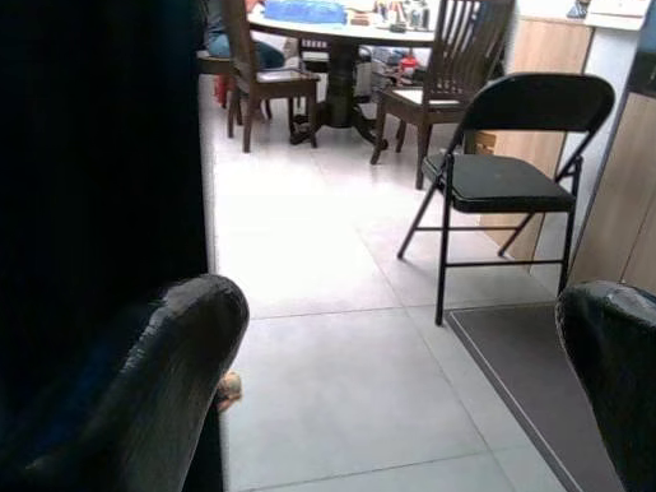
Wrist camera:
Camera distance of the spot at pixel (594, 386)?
9.1 cm
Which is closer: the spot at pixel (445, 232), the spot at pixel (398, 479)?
the spot at pixel (398, 479)
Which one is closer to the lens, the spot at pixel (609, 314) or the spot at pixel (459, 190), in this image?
the spot at pixel (609, 314)
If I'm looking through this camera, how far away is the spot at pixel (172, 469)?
7.5 cm
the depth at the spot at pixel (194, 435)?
8.6 cm
